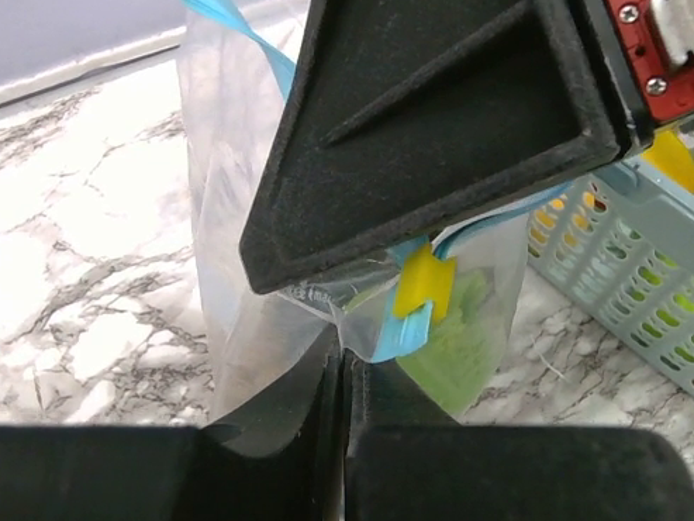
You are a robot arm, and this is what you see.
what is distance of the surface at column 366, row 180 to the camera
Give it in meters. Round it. 0.10 m
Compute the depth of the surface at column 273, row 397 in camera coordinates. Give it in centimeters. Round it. 9 cm
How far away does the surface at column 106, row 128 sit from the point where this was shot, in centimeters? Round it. 49 cm
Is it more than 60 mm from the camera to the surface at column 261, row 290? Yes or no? yes
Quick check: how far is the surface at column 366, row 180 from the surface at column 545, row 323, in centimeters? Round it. 31 cm
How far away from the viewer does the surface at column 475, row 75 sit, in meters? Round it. 0.09 m
